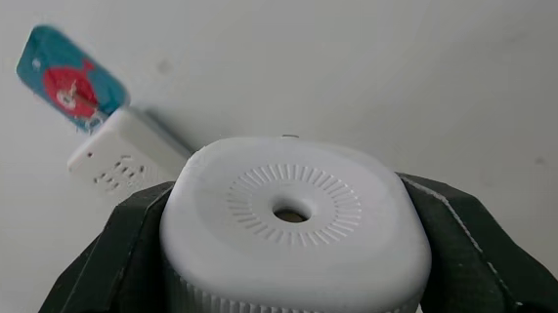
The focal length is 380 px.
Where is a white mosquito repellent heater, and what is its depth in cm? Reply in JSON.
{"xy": [296, 251], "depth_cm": 7.3}
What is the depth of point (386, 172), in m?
0.10
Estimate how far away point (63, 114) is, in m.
0.32
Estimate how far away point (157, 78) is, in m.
0.27
